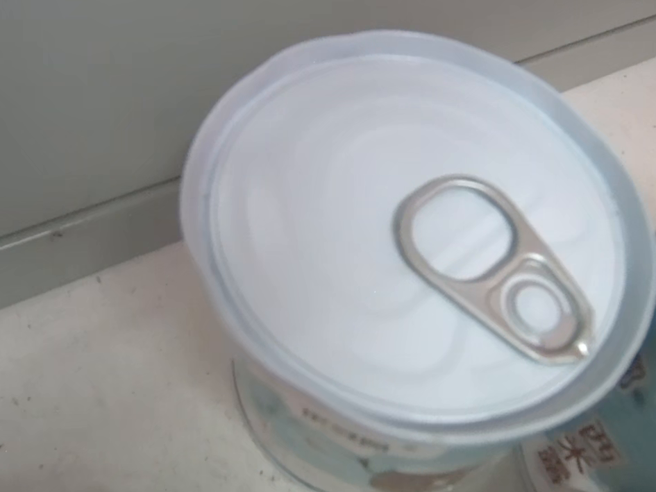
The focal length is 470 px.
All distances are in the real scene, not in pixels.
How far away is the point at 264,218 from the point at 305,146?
0.049 feet

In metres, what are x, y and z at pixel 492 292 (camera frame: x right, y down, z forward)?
(0.026, 0.007, 0.071)

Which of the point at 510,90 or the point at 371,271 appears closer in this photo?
the point at 371,271

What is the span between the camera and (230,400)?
0.116 meters

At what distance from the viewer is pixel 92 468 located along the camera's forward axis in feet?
0.350

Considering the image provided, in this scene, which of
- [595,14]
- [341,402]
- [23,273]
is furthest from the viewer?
[595,14]

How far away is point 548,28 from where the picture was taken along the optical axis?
154 mm

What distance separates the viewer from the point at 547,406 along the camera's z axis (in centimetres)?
6.3

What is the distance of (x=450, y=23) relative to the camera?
0.427 feet

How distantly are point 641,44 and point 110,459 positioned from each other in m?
0.236

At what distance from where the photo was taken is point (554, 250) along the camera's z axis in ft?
0.248

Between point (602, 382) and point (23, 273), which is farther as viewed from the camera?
point (23, 273)

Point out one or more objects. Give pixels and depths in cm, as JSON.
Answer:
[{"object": "upright can", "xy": [408, 252], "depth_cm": 7.3}]

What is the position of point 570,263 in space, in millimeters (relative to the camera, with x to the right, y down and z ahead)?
(40, 3, 75)

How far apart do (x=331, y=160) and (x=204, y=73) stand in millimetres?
43

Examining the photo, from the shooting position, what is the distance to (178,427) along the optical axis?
0.112 m

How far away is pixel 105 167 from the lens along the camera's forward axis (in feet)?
0.363

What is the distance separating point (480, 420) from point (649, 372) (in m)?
0.036
